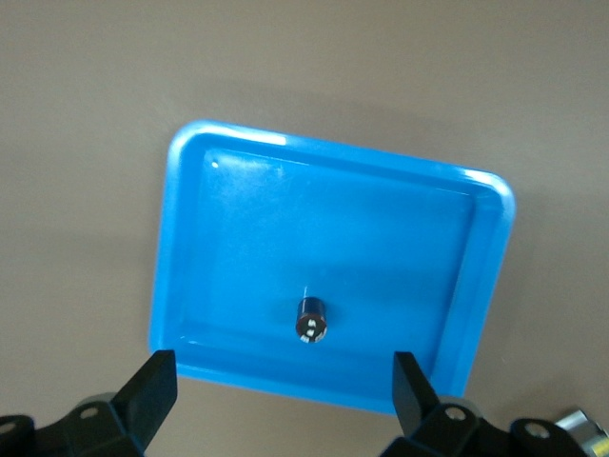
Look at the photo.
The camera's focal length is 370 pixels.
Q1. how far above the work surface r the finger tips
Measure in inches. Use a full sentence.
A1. The fingertips are 9.0 in off the work surface.

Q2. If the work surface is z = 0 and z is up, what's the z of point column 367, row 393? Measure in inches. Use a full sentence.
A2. Relative to the work surface, the height of point column 367, row 393 is 0.9 in.

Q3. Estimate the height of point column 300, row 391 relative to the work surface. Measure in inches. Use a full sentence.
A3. Measured up from the work surface, point column 300, row 391 is at 1.1 in.

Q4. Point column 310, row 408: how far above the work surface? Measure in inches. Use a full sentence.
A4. Measured up from the work surface, point column 310, row 408 is at 0.0 in.

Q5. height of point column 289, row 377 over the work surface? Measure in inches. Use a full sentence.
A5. Measured up from the work surface, point column 289, row 377 is at 0.8 in.

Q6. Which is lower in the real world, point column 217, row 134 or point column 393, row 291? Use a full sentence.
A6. The one that's lower is point column 393, row 291.

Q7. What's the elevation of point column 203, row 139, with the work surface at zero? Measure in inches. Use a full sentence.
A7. Relative to the work surface, the height of point column 203, row 139 is 0.8 in.

